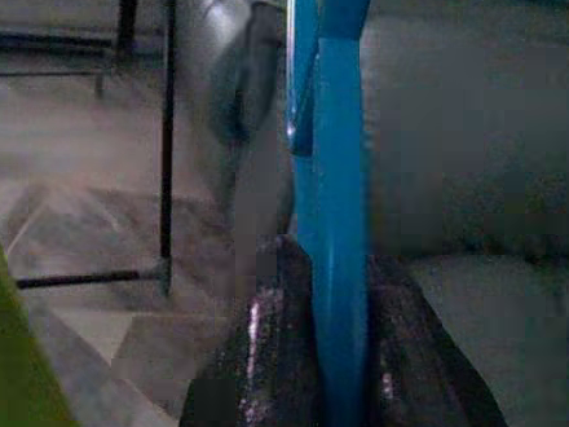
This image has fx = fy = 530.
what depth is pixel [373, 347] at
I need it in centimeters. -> About 6.6cm from the camera.
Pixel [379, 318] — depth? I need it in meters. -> Maybe 0.068m.
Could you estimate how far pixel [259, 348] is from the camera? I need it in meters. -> Estimated at 0.062m.
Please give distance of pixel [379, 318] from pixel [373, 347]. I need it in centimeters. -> Close to 0.4cm.
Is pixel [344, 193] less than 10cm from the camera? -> Yes.
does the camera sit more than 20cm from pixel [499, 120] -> Yes.
